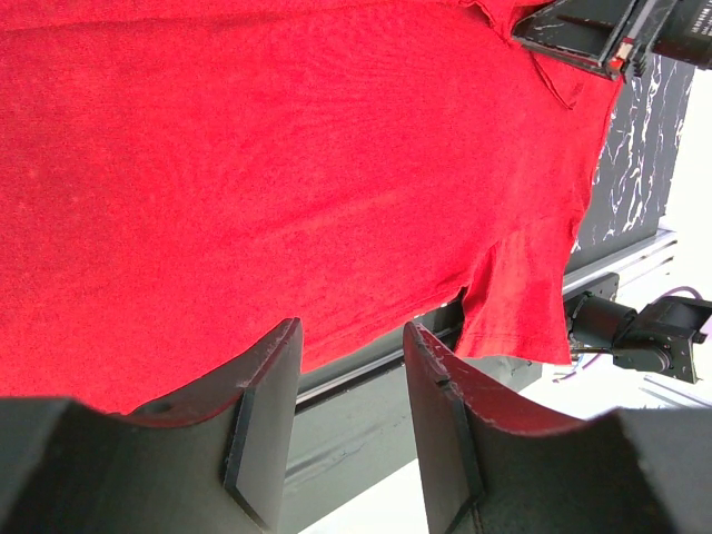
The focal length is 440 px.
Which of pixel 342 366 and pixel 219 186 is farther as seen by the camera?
pixel 342 366

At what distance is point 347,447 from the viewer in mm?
385

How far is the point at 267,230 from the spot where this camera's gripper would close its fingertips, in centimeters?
15.4

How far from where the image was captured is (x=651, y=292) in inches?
28.26

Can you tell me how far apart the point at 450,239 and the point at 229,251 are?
0.20 metres

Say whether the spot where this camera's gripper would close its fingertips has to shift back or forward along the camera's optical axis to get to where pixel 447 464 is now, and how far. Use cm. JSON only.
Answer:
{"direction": "back", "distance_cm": 7.6}

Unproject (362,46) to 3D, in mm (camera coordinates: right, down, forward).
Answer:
(3, -149, 285)

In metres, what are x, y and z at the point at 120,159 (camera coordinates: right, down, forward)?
(-0.124, -0.058, 0.224)

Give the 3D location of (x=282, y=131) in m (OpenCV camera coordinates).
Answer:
(-0.047, -0.087, 0.271)

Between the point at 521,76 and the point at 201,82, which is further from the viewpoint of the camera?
the point at 521,76

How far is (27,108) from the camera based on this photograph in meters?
0.20

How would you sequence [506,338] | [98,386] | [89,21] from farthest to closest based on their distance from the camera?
1. [506,338]
2. [98,386]
3. [89,21]

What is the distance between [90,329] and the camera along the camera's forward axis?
0.24 m

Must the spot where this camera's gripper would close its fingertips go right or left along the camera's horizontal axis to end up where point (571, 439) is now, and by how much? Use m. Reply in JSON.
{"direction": "right", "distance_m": 0.021}

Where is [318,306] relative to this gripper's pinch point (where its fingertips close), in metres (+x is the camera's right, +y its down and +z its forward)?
(-0.027, 0.007, 0.176)

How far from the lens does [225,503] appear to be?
6.6 cm

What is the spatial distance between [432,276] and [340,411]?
14.1 centimetres

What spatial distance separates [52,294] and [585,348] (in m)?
0.55

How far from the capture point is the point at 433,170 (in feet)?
1.16

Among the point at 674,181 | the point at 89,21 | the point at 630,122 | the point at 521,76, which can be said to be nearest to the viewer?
the point at 89,21

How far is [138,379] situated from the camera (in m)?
0.26

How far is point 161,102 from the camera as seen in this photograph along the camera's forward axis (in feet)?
0.75

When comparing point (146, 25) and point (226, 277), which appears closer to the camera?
point (146, 25)

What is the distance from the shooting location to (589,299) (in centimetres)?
54.3

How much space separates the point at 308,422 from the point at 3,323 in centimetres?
21.6

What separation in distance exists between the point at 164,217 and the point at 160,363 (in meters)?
0.09

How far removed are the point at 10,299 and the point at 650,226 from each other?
2.527ft
